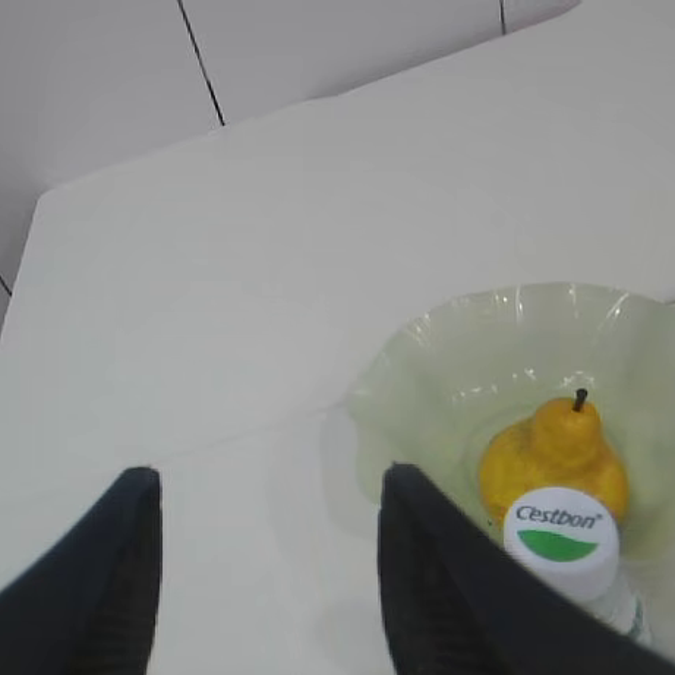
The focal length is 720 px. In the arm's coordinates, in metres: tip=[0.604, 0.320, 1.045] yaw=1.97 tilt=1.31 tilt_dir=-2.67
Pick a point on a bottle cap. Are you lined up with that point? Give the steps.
Bottle cap: at (562, 535)
Where the gripper would land if lowered vertically: below the picture
Gap right in the picture ≈ 0.065 m
Gap up in the picture ≈ 0.058 m
Picture right, in the arm's axes = (cos(yaw), sin(yaw)) = (cos(1.97), sin(1.97)) = (-0.389, 0.921)
Picture up, in the arm's axes = (-sin(yaw), cos(yaw)) = (-0.921, -0.389)
Move = gap right · picture right + gap up · picture up = 0.065 · (-0.389, 0.921) + 0.058 · (-0.921, -0.389) = (-0.079, 0.037) m
Goal = tip + move = (0.604, 0.320) + (-0.079, 0.037) = (0.525, 0.357) m
Length of the move = √((-0.079)² + 0.037²) = 0.087 m
Lined up (within 0.02 m)? 0.087 ≥ 0.02, so no
